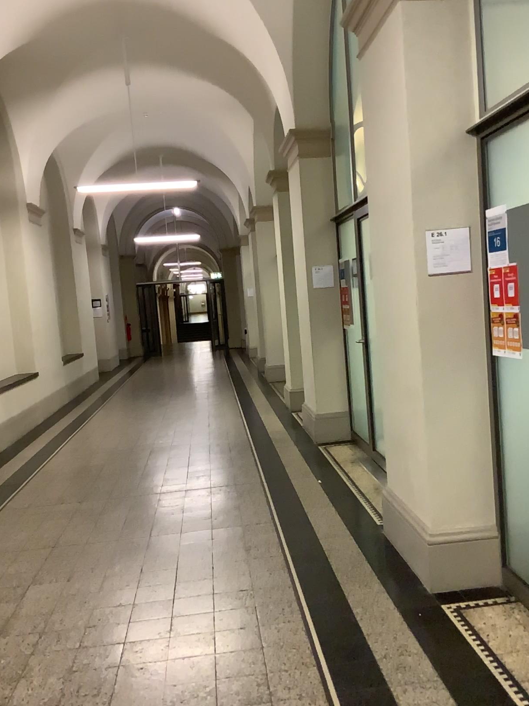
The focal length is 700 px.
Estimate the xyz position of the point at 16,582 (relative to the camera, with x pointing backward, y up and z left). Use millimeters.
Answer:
(-3867, -1263, 1364)

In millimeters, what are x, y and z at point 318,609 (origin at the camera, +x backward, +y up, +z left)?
(-3248, -1191, -250)

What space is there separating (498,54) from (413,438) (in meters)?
1.87

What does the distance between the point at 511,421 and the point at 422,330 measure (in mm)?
649

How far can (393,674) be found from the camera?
2.64 metres

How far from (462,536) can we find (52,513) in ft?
9.70

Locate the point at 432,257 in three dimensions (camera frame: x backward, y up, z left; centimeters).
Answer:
(-327, 45, -79)

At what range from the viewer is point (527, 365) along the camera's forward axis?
3.11 m

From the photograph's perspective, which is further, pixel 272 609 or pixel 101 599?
pixel 101 599

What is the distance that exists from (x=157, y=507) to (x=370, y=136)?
2.89 meters

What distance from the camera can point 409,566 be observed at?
359cm

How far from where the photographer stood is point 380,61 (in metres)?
3.36

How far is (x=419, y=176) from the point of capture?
3.25 meters

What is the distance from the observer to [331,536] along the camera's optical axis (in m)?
4.15

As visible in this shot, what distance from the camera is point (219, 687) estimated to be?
266cm

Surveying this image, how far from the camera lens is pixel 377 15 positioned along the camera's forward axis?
3.27m

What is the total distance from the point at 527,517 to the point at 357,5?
8.75 ft

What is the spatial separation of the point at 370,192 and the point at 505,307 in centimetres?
102

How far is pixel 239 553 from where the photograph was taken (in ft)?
13.1
